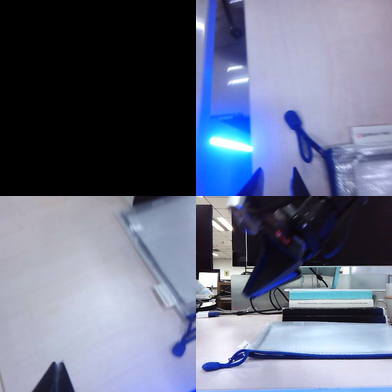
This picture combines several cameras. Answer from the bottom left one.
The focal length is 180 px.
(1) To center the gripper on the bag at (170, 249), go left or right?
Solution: right
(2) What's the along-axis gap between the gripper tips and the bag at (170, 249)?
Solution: 10.4 in
